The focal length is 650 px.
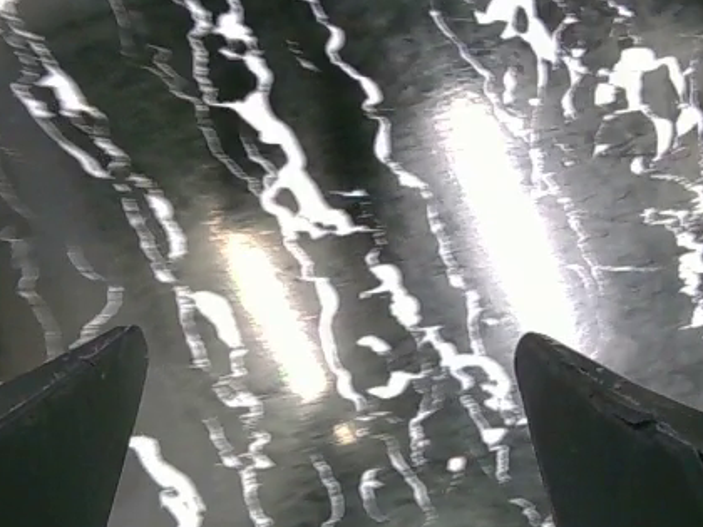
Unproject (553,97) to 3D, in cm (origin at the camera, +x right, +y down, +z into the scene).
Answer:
(7.4, -6.1, 24.0)

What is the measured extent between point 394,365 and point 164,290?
3.84 inches

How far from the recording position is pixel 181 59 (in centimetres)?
23.2

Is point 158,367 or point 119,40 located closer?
point 119,40

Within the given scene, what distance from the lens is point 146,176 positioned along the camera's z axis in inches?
9.58

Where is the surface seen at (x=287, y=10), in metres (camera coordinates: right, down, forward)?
(-0.023, -0.089, 0.228)

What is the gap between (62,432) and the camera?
10.6 cm

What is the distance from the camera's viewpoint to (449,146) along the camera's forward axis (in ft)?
0.801

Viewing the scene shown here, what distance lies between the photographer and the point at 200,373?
0.269m

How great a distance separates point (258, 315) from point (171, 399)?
0.053 metres

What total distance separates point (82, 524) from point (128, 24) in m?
0.175

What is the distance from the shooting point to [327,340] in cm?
26.6

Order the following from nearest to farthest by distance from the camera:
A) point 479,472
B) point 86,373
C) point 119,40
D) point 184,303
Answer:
point 86,373 < point 119,40 < point 184,303 < point 479,472

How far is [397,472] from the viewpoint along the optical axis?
286 mm

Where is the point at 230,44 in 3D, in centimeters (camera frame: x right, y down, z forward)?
(-4.3, -7.8, 23.1)

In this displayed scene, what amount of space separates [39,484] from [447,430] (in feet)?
0.679

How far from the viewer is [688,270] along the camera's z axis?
0.262 metres

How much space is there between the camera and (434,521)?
0.967 feet

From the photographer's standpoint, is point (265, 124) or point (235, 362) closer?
point (265, 124)

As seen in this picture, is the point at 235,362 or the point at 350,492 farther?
the point at 350,492

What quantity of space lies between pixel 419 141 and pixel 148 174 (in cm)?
10.2

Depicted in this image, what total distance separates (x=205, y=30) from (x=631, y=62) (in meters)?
0.154

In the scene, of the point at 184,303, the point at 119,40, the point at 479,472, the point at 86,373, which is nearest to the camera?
the point at 86,373
